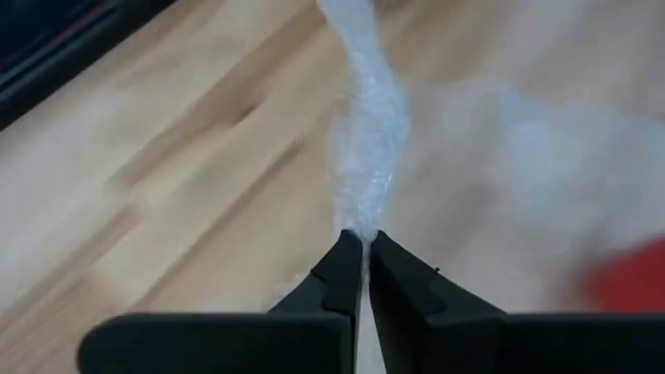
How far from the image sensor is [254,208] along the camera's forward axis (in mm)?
253

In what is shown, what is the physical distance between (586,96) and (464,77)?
0.108 m

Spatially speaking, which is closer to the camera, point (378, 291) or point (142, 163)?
point (378, 291)

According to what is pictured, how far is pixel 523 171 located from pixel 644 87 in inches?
5.86

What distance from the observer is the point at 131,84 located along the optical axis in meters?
0.285

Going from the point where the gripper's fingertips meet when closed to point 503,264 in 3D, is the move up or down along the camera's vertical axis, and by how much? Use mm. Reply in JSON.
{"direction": "down", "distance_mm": 35}

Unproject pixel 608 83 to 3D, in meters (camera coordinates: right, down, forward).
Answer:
(0.244, -0.095, 0.298)

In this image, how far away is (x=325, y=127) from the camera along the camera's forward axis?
27.7 centimetres

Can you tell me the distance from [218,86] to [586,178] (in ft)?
1.025

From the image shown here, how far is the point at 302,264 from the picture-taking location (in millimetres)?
241

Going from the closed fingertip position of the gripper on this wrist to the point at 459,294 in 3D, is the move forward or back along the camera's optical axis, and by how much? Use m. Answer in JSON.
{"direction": "back", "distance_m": 0.044}

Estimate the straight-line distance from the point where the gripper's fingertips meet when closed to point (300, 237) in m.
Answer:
0.143

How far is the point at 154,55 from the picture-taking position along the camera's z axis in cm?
29.5

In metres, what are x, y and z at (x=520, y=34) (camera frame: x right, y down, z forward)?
(0.174, -0.146, 0.313)

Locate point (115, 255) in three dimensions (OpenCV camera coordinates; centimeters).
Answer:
(-15.7, 4.7, 24.0)

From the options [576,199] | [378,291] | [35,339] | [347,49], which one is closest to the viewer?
[378,291]

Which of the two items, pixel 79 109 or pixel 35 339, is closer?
pixel 35 339

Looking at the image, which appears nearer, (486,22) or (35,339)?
(35,339)

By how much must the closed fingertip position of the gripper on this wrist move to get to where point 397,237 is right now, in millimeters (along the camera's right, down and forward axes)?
(36, 16, 140)

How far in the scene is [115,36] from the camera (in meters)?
0.292

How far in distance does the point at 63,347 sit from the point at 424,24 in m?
0.381

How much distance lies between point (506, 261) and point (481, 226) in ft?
0.098

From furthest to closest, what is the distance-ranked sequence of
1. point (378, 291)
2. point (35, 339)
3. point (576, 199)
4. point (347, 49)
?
point (347, 49)
point (576, 199)
point (35, 339)
point (378, 291)

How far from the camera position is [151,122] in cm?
27.4

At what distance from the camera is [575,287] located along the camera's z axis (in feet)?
0.789

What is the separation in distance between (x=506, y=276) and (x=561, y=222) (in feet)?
0.209

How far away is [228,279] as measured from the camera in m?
0.237
